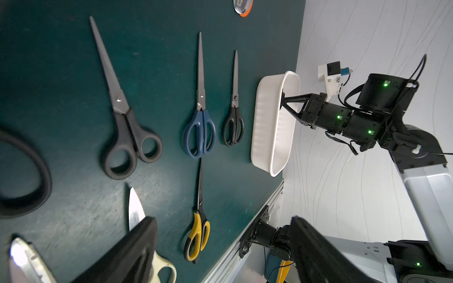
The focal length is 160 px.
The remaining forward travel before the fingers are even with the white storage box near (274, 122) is 26.4 centimeters.
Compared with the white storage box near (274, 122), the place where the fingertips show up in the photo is lower.
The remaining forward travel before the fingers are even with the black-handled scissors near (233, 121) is 22.9 centimeters.
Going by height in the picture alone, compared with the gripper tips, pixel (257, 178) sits higher.
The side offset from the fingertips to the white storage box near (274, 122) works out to 11.2 centimeters to the right.
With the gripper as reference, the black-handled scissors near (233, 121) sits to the right.
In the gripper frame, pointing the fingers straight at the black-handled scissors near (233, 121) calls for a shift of 1.9 centimeters to the right and 2.7 centimeters down.
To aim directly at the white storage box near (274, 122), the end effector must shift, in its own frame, down.
